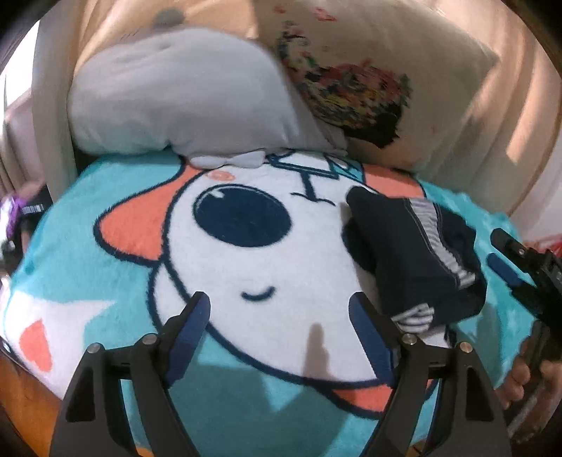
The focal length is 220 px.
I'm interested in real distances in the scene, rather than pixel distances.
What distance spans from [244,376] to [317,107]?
32.4 cm

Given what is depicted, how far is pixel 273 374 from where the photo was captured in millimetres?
123

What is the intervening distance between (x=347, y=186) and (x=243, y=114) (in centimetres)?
16.4

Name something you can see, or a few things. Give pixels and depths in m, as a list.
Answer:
- grey pillow (175, 95): 0.183 m
- folded dark navy pants (411, 253): 0.151 m
- cream floral pillow (368, 88): 0.211 m
- cartoon blanket (105, 267): 0.141 m

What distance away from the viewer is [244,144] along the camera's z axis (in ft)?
0.852

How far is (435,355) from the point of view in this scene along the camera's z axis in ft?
0.185

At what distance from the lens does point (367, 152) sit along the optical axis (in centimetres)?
32.5

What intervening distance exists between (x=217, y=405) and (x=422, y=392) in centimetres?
12.0

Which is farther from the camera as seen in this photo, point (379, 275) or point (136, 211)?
point (136, 211)

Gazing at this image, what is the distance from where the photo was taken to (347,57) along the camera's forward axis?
0.182 meters

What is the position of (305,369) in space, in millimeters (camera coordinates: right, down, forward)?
(18, 93, 128)

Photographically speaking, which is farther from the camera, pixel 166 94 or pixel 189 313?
pixel 166 94

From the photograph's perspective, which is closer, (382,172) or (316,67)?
(316,67)

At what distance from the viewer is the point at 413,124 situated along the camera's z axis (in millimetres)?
240

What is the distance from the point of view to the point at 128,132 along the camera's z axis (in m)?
0.199

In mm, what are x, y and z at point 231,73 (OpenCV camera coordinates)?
(-54, -183, 190)

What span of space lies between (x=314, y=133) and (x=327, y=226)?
6.40 inches

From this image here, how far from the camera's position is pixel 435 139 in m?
0.260
